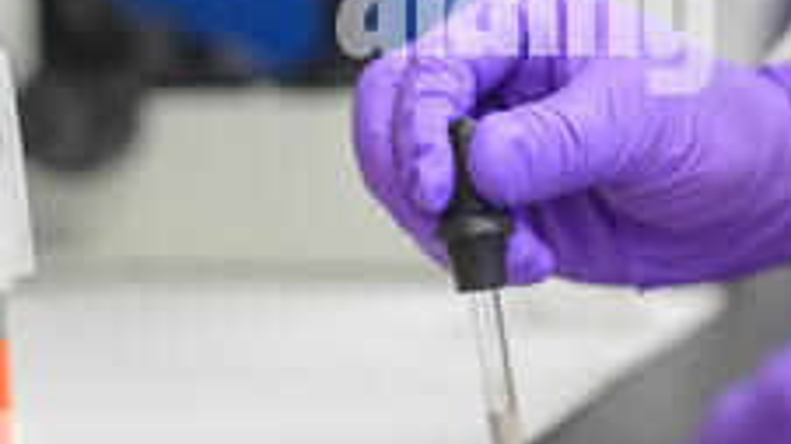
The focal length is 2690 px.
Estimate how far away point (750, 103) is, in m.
0.860
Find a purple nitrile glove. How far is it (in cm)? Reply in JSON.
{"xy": [621, 145], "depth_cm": 78.6}
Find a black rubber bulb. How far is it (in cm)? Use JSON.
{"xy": [474, 225], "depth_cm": 70.0}
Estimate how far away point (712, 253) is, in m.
0.890
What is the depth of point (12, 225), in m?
0.685
